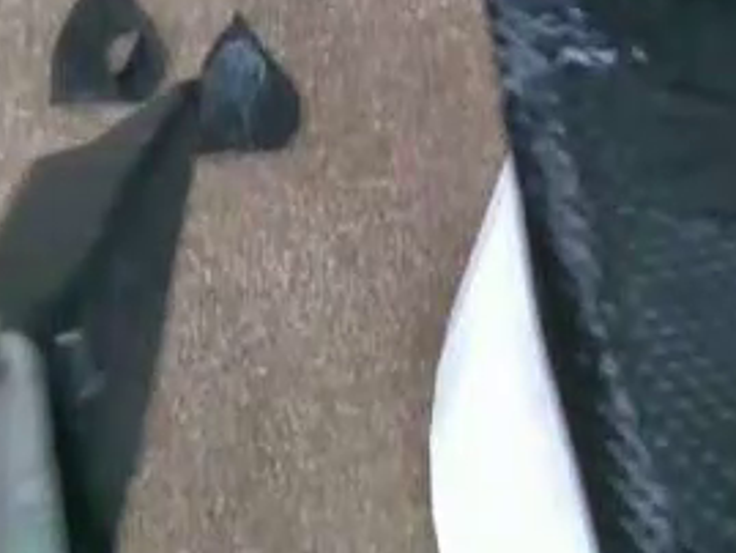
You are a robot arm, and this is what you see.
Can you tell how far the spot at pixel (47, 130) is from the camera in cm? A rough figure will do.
Looks like 35 centimeters.
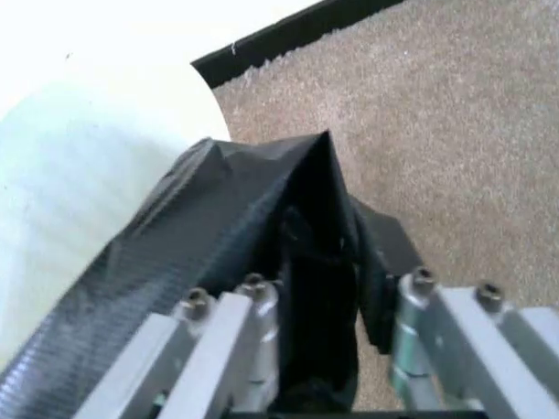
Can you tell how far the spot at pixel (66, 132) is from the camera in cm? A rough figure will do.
Looks like 27 centimeters.
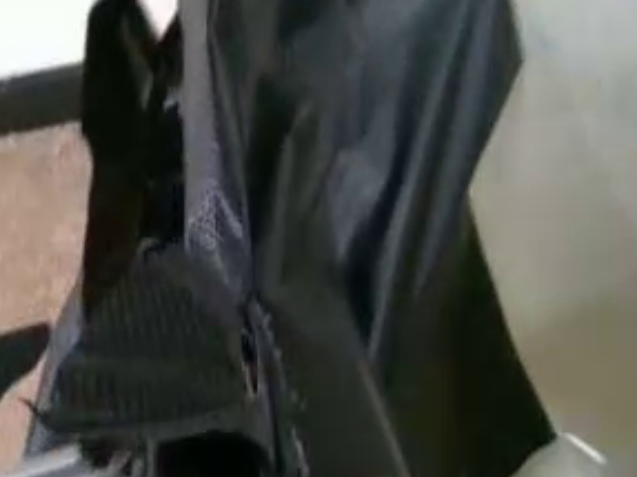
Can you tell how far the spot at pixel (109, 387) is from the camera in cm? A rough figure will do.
Looks like 11 centimeters.
